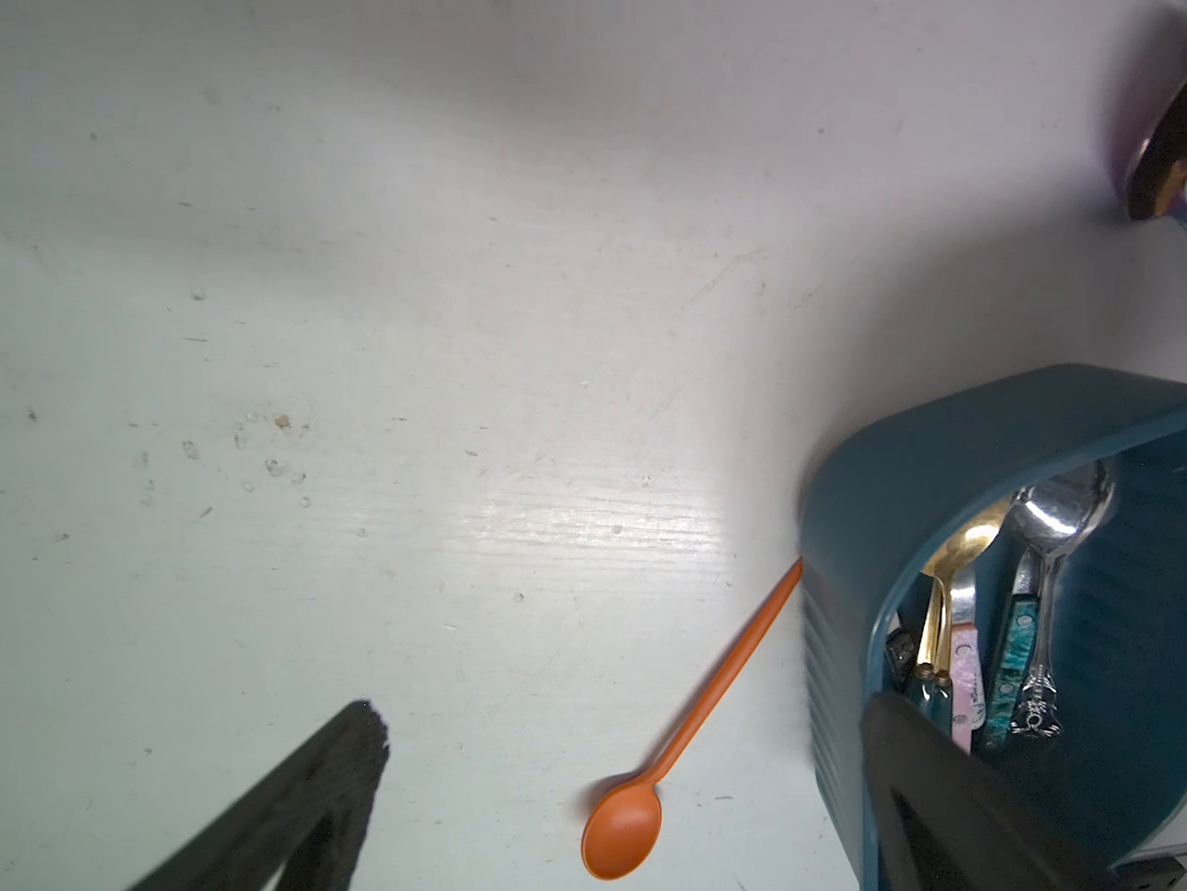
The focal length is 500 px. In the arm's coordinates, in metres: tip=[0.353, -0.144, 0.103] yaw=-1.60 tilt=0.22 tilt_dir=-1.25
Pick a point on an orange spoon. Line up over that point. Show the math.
Orange spoon: at (623, 827)
Going straight down, the gripper lands at: (576, 488)
Gap right in the image ≈ 0.016 m
Gap up in the image ≈ -0.181 m
Image right, in the arm's axes = (cos(yaw), sin(yaw)) = (cos(-1.60), sin(-1.60)) = (-0.029, -1.000)
Image up, in the arm's axes = (-sin(yaw), cos(yaw)) = (1.000, -0.029)
Move = gap right * image right + gap up * image up = 0.016 * (-0.029, -1.000) + (-0.181) * (1.000, -0.029) = (-0.181, -0.011) m
Goal = tip + move = (0.353, -0.144) + (-0.181, -0.011) = (0.172, -0.155) m
Length of the move = sqrt((-0.181)^2 + (-0.011)^2) = 0.181 m
Lined up already (within 0.02 m)? 0.181 >= 0.02, so no
